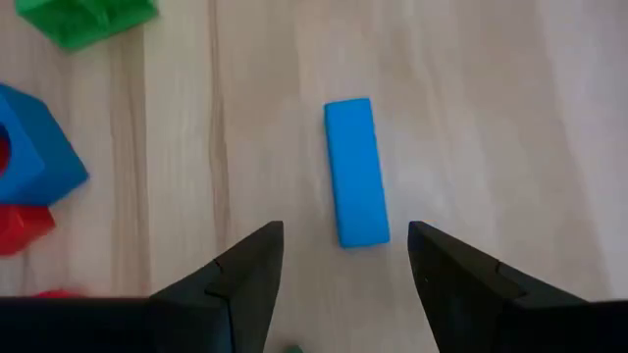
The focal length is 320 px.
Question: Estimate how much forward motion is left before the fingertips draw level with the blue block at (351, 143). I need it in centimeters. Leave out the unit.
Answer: 6.4

